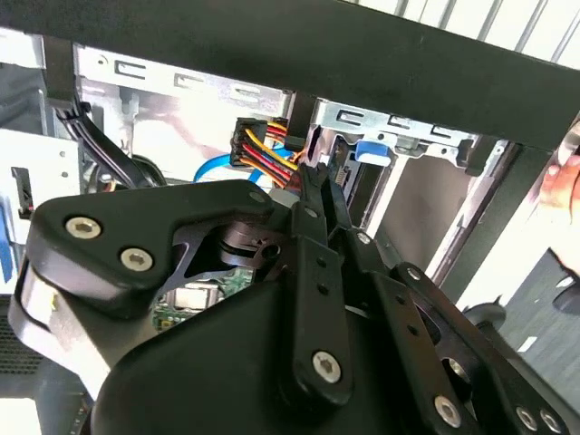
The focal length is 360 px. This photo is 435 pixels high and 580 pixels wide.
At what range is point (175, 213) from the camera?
3.66 inches

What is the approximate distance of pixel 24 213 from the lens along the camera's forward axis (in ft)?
0.55

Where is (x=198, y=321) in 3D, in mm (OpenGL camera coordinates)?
(-19, -22, -74)

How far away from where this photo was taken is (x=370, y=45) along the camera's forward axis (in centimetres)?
13.8

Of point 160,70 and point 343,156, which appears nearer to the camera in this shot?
point 160,70

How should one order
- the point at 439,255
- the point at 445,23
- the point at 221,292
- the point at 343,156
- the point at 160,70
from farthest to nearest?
the point at 221,292 > the point at 445,23 > the point at 439,255 > the point at 343,156 > the point at 160,70

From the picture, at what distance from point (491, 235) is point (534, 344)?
91.73 inches

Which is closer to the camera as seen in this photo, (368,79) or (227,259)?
(227,259)

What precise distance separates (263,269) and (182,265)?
28 mm

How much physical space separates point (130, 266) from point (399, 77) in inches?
4.90

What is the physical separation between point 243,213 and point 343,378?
0.06m

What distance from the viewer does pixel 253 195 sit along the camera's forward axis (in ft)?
0.39

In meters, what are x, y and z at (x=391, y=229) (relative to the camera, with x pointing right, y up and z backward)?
(0.089, -0.013, -0.312)

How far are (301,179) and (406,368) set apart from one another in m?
0.09

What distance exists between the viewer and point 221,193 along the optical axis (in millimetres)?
110

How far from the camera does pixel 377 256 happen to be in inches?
5.05

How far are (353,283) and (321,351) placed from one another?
0.05 meters

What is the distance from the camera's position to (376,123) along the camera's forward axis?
160 mm

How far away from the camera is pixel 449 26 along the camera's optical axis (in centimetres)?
29.8

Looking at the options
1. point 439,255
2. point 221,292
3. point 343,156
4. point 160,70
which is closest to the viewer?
point 160,70

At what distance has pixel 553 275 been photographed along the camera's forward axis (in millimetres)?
1736

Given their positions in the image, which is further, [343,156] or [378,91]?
[343,156]

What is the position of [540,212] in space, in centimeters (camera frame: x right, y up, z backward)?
(28.8, 0.2, -40.6)
